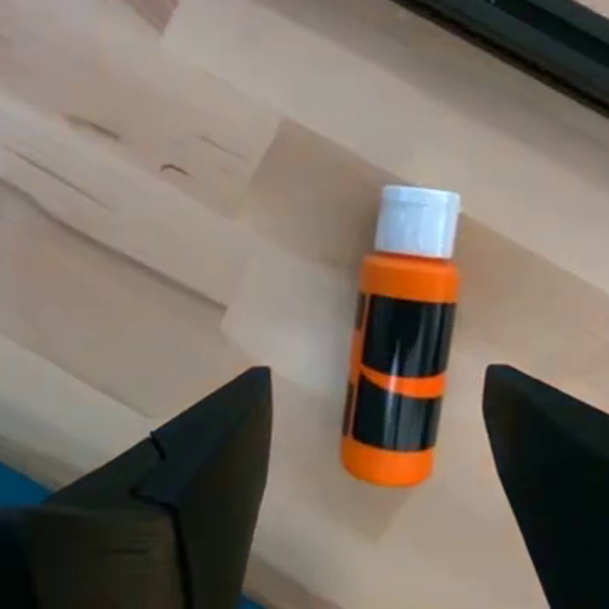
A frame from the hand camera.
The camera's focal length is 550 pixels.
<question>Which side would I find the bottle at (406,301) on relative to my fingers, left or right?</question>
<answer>Right.</answer>
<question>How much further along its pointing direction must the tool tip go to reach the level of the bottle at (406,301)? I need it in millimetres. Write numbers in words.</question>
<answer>Sixty-seven millimetres.</answer>
